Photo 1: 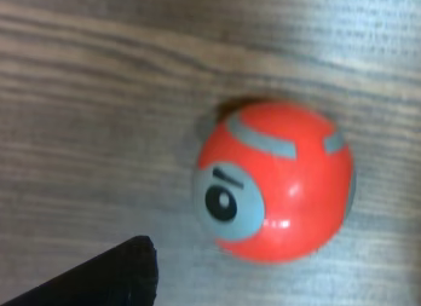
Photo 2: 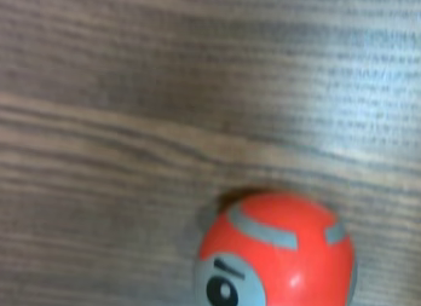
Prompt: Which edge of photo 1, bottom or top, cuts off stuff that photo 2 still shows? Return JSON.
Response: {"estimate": "top"}

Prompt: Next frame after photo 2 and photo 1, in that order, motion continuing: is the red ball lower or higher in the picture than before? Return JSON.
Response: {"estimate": "higher"}

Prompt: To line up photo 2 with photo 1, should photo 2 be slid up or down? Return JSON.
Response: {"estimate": "up"}

